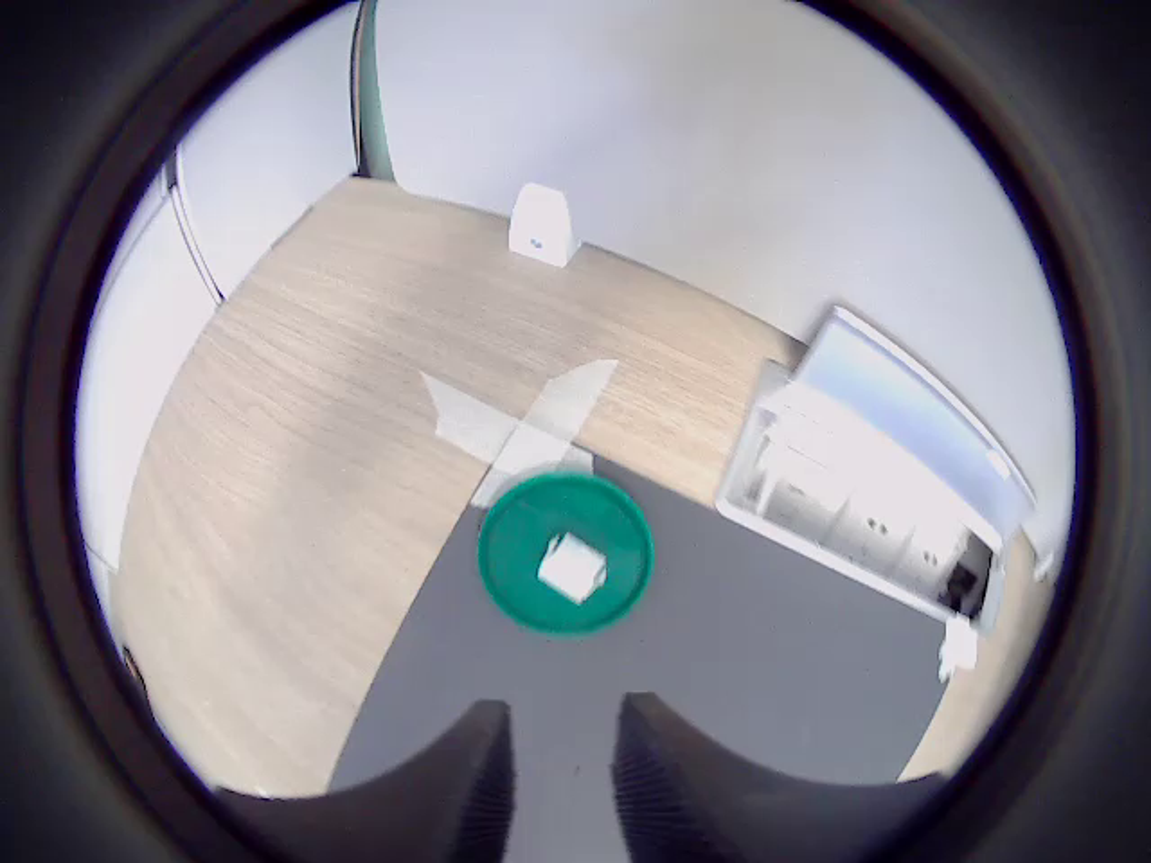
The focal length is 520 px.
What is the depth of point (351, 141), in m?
0.350
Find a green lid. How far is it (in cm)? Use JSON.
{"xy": [513, 585], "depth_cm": 24.3}
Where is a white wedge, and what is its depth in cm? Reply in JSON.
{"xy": [540, 225], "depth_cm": 30.4}
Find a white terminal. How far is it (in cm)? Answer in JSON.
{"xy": [572, 569], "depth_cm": 23.9}
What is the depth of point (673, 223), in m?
0.263
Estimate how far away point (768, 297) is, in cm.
27.4
